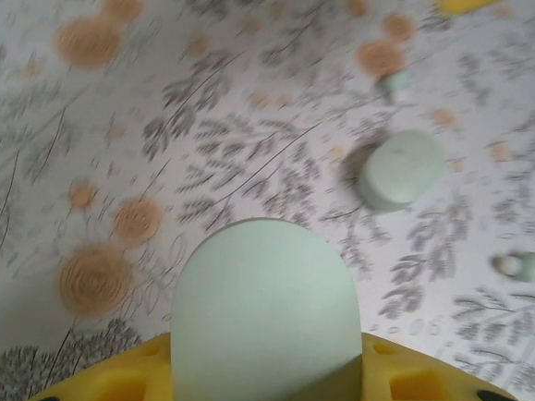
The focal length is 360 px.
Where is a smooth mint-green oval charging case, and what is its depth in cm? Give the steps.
Location: (407, 165)
Opposite edges: (364, 201), (437, 141)
Span in pixels = sqrt((437 - 364)^2 + (201 - 141)^2) = 94 px
Physical span: about 6.1 cm
Distance = focal length * physical span / span in pixels = 360 * 6.1 / 94 = 23.4 cm
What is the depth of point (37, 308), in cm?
19.8
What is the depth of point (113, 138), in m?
0.236
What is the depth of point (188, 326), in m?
0.071
